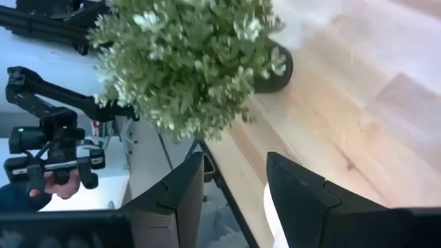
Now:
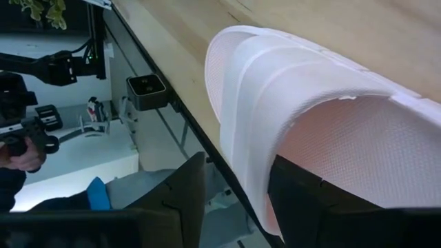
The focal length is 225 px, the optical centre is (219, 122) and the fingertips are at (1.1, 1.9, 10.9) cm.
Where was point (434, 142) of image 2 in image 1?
out of view
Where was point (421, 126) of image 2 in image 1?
out of view
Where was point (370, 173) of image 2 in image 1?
out of view
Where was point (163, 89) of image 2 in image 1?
[212, 171]
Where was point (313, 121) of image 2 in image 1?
out of view
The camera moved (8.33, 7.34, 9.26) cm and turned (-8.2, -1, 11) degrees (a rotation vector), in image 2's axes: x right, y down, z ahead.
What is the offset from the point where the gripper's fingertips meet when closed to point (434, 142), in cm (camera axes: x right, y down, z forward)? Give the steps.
Same point in image 1: out of view, so can't triangulate
Depth by eye ≈ 9.7 cm
Right of the camera = (x − centre x) × depth / focal length = (434 − 219) × 9.7 / 225 = 9.3 cm
Down from the camera = (y − centre y) × depth / focal length = (142 − 122) × 9.7 / 225 = 0.9 cm
Offset = (right, down, depth) − fingertips = (9.3, 0.9, 9.7) − (1.1, 1.9, 10.9) = (8.2, -1.0, -1.2) cm
Between the fingers? no
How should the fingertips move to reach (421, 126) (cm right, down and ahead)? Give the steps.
Same point in image 1: out of view, so can't triangulate
Depth by eye ≈ 9.9 cm
Right of the camera ≈ 9.1 cm
Down from the camera ≈ 0.2 cm
Offset = (right, down, depth) − fingertips = (9.1, 0.2, 9.9) − (1.1, 1.9, 10.9) = (8.0, -1.7, -1.0) cm
Between the fingers? no
